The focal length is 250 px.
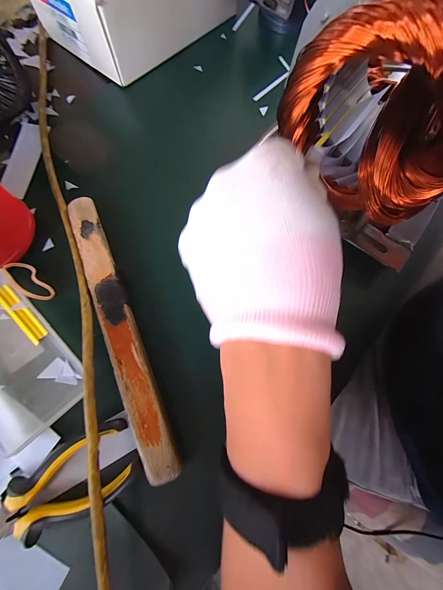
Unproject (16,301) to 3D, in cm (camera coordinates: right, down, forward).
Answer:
(-19.7, 0.7, 24.4)

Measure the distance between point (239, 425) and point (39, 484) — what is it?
0.172 m

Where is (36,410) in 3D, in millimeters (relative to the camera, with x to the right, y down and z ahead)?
(-157, 98, 214)

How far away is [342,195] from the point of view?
0.636 feet

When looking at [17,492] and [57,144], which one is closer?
[17,492]

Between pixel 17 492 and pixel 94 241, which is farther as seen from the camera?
pixel 94 241

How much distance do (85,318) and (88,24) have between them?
1.110ft

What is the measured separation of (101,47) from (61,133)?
113 millimetres

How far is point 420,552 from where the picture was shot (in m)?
0.391

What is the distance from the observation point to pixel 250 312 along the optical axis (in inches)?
4.68

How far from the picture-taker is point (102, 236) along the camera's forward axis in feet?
0.841

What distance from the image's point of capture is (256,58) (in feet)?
1.255

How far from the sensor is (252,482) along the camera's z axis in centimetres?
11.7

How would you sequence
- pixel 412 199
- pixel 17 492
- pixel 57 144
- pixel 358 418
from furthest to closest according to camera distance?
pixel 358 418 > pixel 57 144 > pixel 17 492 > pixel 412 199

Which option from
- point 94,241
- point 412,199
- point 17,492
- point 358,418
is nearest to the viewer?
point 412,199

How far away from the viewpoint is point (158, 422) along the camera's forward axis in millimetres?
201

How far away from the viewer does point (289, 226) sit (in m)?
0.114

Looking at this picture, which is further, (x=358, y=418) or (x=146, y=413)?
(x=358, y=418)

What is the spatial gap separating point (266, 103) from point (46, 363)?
0.401m

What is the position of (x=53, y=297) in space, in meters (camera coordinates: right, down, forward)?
(-0.164, 0.003, 0.246)

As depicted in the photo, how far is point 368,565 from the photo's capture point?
30.46 inches

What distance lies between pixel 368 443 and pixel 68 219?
1.540 feet

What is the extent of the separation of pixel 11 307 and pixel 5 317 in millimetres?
11
